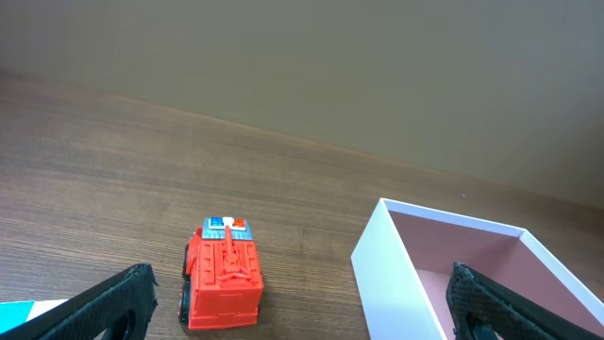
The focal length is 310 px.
Measured left/right from the fingertips, the toy seen at <219, 305> sits 5.8 centimeters left.
